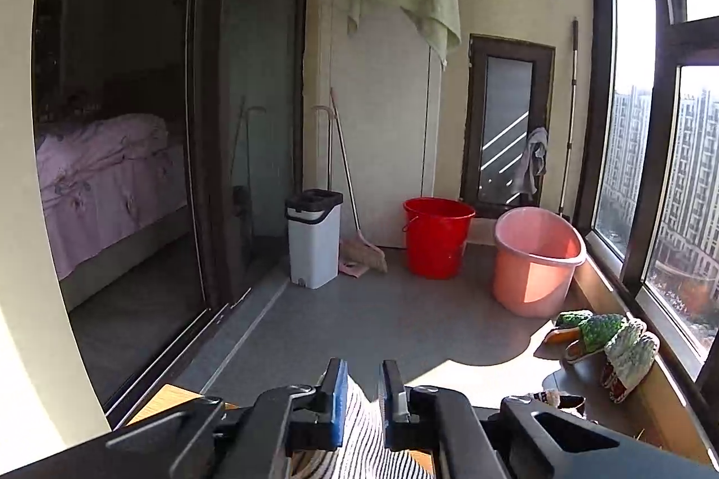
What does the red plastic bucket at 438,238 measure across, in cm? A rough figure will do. 29 cm
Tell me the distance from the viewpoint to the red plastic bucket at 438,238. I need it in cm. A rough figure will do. 187 cm
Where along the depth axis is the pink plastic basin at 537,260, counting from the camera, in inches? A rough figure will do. 60 in
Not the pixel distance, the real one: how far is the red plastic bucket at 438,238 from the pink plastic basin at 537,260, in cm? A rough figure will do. 49 cm
